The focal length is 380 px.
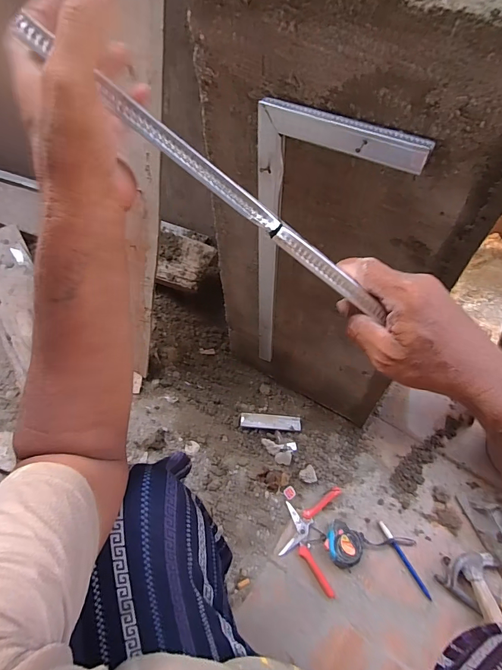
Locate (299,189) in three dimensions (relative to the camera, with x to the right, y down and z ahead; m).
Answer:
(0.061, -0.183, 0.473)

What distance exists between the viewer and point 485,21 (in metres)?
0.278

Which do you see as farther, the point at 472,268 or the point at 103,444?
the point at 472,268

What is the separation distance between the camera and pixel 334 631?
683 millimetres

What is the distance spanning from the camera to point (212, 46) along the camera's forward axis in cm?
39.3

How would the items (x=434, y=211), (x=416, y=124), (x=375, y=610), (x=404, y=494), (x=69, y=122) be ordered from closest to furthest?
1. (x=69, y=122)
2. (x=416, y=124)
3. (x=434, y=211)
4. (x=375, y=610)
5. (x=404, y=494)

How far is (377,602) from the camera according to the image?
705 millimetres

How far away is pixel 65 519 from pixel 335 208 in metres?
0.424

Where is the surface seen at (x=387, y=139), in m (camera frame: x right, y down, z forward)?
(0.132, -0.189, 0.362)

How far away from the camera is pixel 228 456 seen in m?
0.807

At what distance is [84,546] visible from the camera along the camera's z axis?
284 mm

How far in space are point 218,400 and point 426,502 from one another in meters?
0.498

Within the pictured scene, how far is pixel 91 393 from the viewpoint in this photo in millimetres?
322

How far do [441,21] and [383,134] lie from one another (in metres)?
0.089

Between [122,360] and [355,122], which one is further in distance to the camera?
[355,122]

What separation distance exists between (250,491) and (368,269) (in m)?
0.616

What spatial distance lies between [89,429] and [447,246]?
0.417 meters

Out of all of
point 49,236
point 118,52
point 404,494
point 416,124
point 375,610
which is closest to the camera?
point 49,236

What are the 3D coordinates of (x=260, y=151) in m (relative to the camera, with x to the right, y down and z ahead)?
(0.011, -0.216, 0.443)

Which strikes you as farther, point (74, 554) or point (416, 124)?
point (416, 124)

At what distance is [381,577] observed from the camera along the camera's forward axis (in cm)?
72.5

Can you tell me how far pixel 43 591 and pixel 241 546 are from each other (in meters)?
0.586

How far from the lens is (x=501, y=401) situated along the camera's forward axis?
274mm
